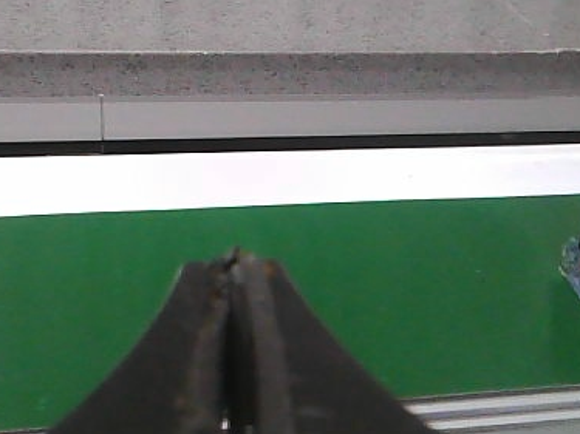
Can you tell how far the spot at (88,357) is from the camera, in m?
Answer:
0.360 m.
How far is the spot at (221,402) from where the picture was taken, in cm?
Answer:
9.2 cm.
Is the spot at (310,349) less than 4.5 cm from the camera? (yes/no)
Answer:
No.
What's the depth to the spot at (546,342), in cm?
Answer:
40.1 cm.
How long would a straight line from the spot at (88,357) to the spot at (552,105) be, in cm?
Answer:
48.6 cm.
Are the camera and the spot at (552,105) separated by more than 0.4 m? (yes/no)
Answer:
Yes.
